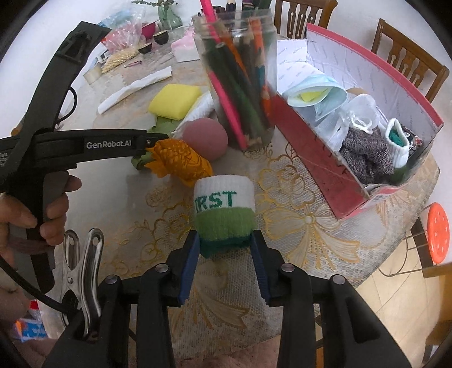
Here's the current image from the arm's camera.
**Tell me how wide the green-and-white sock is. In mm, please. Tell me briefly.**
The green-and-white sock is approximately 44 mm in width.

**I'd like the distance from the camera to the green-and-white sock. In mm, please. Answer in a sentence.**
Judging by eye, the green-and-white sock is 117 mm from the camera.

